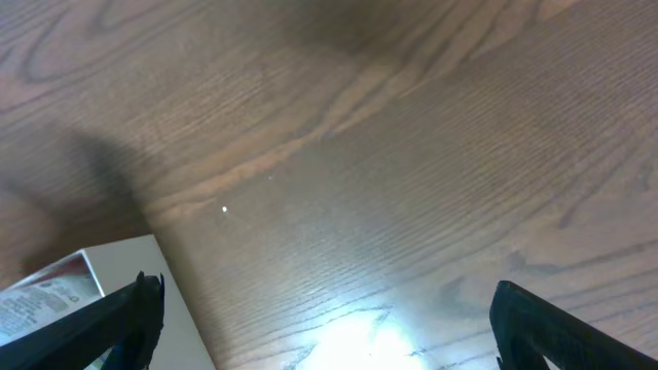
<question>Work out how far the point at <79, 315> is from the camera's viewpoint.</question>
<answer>0.070 metres</answer>
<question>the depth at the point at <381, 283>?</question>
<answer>0.329 metres</answer>
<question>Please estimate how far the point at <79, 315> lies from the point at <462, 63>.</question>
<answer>0.341 metres</answer>
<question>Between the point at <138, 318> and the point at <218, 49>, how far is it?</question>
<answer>0.333 metres</answer>
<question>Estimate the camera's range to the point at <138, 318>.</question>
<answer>0.085 metres</answer>
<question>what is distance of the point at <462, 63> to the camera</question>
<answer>0.319 metres</answer>
